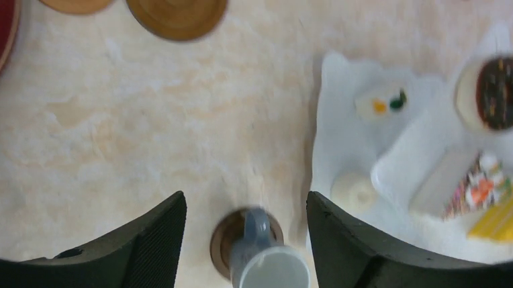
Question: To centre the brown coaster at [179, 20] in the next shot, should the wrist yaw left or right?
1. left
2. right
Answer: 1

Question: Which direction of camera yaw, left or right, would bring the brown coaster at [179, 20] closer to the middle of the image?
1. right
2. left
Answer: 2

